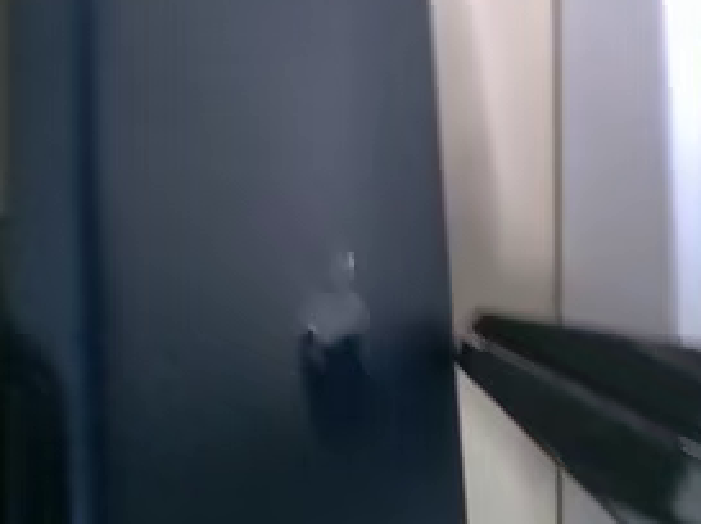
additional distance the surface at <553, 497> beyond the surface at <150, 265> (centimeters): 8.7
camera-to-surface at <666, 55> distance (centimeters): 16.9
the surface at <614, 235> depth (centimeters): 17.0
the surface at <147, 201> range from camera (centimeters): 8.3
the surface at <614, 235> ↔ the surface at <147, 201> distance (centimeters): 10.6
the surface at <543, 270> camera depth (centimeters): 17.5
